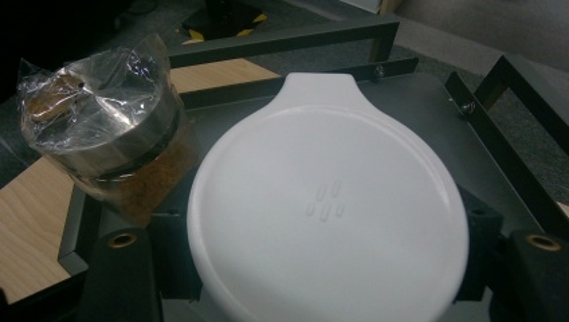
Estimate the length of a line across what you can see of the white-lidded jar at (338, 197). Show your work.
Physical size ≈ 7.4 cm
Edges: (189, 197), (460, 197)
Size in the image = 460 − 189 = 271 px
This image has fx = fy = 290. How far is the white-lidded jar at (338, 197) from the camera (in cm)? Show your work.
Depth = focal length × physical size ÷ size in the image = 290 × 7.4 ÷ 271 = 7.9 cm
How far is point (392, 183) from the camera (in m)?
0.083
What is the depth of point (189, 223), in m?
0.077
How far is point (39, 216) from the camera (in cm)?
39.5
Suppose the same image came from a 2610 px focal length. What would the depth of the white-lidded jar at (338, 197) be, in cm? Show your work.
Depth = focal length × physical size ÷ size in the image = 2610 × 7.4 ÷ 271 = 71.3 cm
